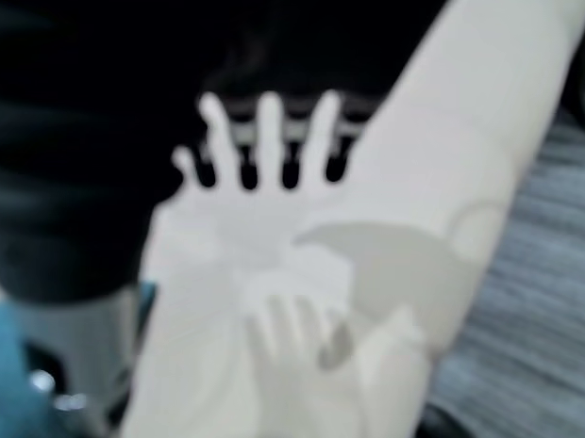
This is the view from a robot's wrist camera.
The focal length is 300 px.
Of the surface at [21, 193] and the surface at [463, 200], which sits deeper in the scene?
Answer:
The surface at [463, 200].
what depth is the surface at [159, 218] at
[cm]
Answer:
28.8 centimeters.
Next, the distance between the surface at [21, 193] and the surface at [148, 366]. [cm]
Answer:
21.0 centimeters.
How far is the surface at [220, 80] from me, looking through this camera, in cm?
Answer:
6.1 centimeters.
